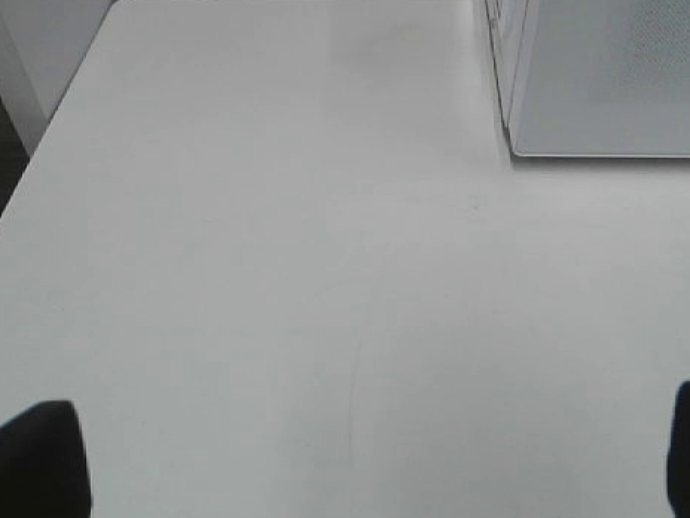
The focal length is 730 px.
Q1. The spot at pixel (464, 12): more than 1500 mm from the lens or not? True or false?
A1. False.

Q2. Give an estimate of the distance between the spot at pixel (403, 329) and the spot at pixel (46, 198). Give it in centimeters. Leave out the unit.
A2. 27.6

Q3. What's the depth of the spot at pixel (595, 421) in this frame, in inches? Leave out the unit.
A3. 15.4

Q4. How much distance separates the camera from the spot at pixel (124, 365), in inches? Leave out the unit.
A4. 17.0

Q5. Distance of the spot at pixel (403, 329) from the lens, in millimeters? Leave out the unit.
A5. 438

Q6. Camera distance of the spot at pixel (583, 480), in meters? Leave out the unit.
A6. 0.370

